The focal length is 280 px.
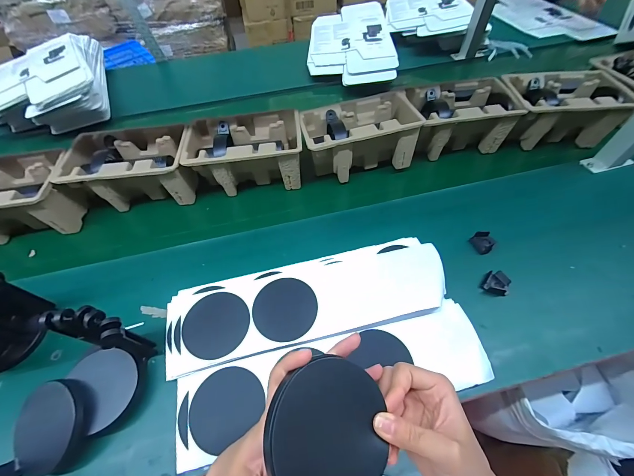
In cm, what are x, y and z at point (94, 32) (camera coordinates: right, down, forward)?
(-116.7, -107.3, 145.1)

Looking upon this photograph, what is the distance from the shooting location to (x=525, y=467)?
646mm

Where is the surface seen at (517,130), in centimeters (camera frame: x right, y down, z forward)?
(43.0, -23.1, 59.5)

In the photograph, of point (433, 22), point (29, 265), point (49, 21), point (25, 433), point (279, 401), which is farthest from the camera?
point (49, 21)

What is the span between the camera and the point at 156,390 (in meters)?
0.38

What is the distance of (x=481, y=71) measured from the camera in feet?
3.07

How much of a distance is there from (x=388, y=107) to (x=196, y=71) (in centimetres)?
78.9

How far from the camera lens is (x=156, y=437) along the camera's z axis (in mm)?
350

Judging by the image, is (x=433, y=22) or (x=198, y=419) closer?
(x=198, y=419)

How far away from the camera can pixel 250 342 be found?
0.39 metres

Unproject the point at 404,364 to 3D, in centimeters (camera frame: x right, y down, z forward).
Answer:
(7.6, 11.0, 24.1)

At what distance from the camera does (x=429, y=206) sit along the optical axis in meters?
0.60

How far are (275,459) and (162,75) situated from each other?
3.957 feet

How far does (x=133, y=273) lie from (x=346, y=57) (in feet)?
2.77

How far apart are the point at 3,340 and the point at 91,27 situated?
176.5cm

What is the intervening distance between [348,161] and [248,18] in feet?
4.96

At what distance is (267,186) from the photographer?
0.60 m

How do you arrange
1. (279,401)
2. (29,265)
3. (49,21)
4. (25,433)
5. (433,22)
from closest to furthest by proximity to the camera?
(279,401) < (25,433) < (29,265) < (433,22) < (49,21)

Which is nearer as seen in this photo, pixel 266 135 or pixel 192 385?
pixel 192 385

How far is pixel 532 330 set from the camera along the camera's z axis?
413mm

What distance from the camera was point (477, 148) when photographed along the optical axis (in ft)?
2.10

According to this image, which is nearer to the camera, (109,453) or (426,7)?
(109,453)

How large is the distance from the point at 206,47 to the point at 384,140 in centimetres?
160.9
